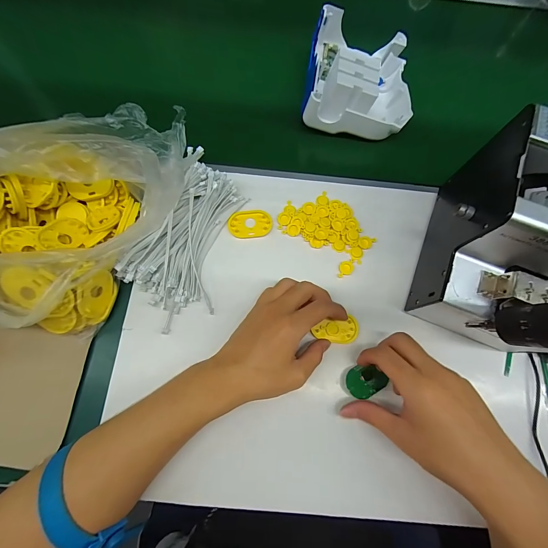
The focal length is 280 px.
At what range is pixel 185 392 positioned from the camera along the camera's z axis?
0.857 ft

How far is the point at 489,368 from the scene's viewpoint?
1.076 ft

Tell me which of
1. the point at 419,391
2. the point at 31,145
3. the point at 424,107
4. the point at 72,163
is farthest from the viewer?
the point at 424,107

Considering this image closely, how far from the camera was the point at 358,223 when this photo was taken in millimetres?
370

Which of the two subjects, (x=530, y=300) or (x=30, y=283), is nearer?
(x=530, y=300)

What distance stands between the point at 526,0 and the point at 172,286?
800 mm

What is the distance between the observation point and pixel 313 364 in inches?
11.50

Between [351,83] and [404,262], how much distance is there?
236 mm

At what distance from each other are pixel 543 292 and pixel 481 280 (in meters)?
0.04

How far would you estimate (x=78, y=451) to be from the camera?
24.3 centimetres

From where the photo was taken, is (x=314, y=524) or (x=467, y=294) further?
(x=314, y=524)

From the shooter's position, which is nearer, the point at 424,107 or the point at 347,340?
the point at 347,340

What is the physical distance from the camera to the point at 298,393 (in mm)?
322

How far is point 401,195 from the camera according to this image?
15.01 inches

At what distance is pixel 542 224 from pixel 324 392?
24.9 cm

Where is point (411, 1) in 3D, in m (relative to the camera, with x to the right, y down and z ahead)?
(0.287, -0.570, 0.591)

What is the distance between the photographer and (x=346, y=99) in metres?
0.37

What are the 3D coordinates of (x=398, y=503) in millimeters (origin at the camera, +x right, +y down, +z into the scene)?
(122, 225, 277)

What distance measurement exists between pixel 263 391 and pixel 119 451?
0.13m

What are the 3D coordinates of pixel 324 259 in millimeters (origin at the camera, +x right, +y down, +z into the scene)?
(64, -18, 359)

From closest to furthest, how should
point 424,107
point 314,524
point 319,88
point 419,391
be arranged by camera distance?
point 419,391 → point 314,524 → point 319,88 → point 424,107

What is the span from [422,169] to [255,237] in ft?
2.28

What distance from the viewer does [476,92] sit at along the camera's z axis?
0.68 metres
